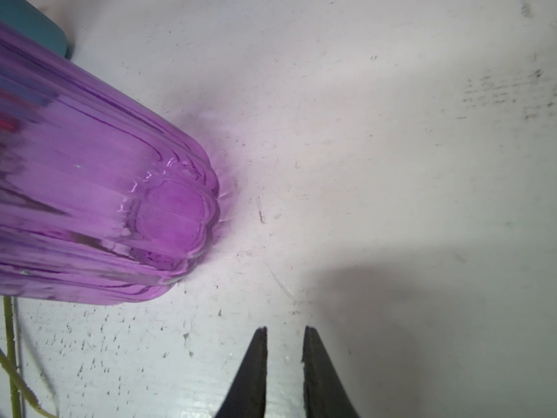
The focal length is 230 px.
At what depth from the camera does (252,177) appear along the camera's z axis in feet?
0.519

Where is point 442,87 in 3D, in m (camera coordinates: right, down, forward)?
(0.096, -0.066, 0.133)

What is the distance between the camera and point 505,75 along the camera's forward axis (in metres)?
0.123

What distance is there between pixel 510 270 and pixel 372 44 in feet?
0.479

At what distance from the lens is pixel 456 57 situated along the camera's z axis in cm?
13.4

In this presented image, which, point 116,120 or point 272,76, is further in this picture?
point 272,76

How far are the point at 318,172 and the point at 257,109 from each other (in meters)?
0.069

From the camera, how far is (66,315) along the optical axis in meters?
0.179

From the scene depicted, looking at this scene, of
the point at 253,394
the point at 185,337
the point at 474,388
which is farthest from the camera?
the point at 185,337

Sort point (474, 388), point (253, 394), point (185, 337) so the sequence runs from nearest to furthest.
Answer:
point (253, 394)
point (474, 388)
point (185, 337)

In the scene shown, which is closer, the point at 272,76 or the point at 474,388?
the point at 474,388

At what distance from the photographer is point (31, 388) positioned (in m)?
0.172

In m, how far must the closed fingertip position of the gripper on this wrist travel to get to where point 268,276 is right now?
0.045

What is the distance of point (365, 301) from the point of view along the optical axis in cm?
11.7

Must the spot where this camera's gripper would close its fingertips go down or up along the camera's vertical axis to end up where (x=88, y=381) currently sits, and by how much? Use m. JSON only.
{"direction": "down", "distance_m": 0.056}

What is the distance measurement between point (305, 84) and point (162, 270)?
14.3cm

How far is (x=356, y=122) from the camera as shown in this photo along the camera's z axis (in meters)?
0.144

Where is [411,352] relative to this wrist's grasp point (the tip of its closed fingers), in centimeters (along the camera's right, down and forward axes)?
(5.9, 1.2, 1.1)

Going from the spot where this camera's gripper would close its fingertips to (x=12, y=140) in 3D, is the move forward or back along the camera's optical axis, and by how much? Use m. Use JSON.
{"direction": "back", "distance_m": 0.017}

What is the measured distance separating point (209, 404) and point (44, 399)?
12.8cm

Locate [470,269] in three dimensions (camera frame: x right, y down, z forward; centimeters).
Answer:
(8.9, 2.6, 10.7)

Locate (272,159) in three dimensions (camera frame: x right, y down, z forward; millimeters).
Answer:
(-4, -31, 157)

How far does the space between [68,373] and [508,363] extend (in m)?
0.252

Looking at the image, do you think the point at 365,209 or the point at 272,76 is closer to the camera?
the point at 365,209

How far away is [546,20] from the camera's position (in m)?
0.123

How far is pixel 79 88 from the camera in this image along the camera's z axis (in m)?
0.093

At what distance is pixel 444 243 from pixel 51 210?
16.4cm
